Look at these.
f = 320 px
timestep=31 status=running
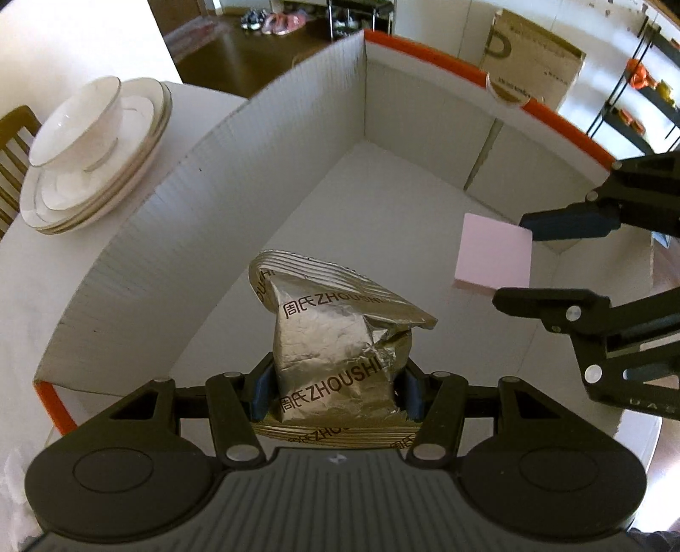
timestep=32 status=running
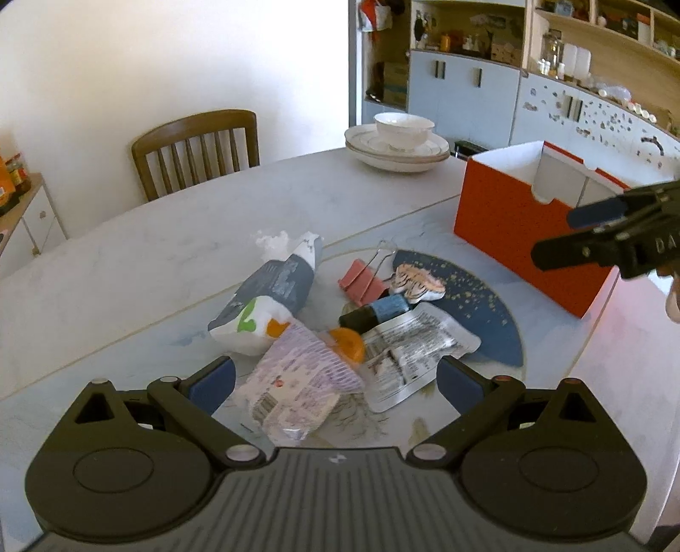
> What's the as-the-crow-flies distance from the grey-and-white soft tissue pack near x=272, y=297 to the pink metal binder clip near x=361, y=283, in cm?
10.8
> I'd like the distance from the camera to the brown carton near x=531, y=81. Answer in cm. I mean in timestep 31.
102.3
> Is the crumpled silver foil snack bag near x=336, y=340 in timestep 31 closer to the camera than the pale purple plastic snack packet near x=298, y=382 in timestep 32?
yes
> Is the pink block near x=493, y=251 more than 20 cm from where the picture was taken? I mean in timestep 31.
no
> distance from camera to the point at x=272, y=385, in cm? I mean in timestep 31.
11.9
